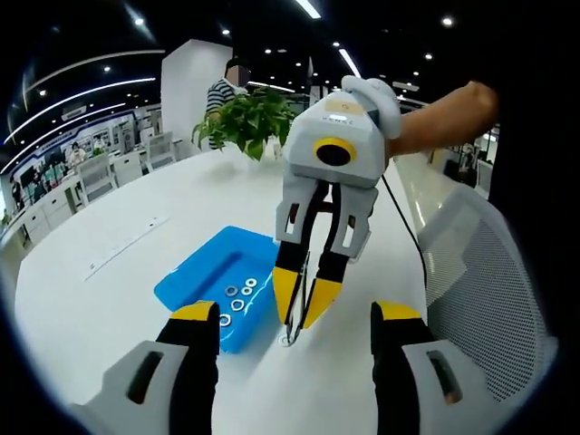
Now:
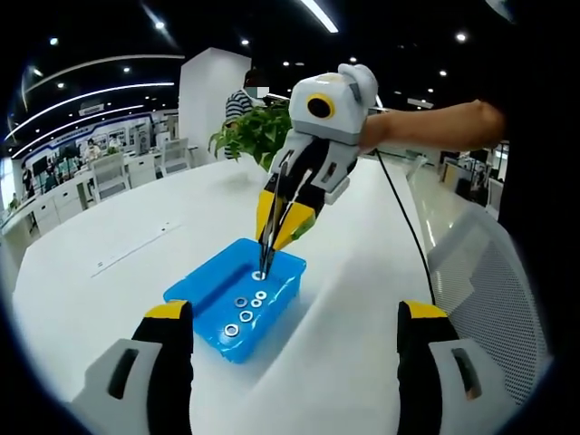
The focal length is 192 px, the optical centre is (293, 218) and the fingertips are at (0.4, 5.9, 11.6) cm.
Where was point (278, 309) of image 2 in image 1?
[270, 296]
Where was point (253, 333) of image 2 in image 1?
[245, 321]
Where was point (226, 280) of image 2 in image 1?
[215, 270]
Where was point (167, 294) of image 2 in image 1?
[157, 288]
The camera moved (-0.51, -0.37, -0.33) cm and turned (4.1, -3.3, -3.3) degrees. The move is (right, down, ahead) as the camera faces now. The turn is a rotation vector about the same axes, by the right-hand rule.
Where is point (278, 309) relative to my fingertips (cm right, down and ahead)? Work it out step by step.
In image 1: (270, 296)
Lens distortion: small
Corrected for the turn = (270, 296) rotated by (-4.1, 3.3, 3.3) degrees = (276, 311)
Shift in x = 276 - 278 = -2 px, too small to triangulate
Depth ≈ 22.0 cm
Right of the camera ≈ -1.9 cm
Down from the camera ≈ 11.4 cm
Offset = (right, down, depth) - fingertips = (-1.9, 11.4, 22.0) - (0.4, 5.9, 11.6) = (-2.3, 5.5, 10.4) cm
Would the fingertips close on that exact spot? no
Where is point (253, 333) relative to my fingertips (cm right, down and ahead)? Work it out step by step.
In image 1: (245, 321)
Lens distortion: too large to triangulate
Depth ≈ 16.6 cm
Right of the camera ≈ -4.1 cm
Down from the camera ≈ 11.6 cm
Offset = (right, down, depth) - fingertips = (-4.1, 11.6, 16.6) - (0.4, 5.9, 11.6) = (-4.5, 5.7, 5.0) cm
Would the fingertips close on that exact spot? no
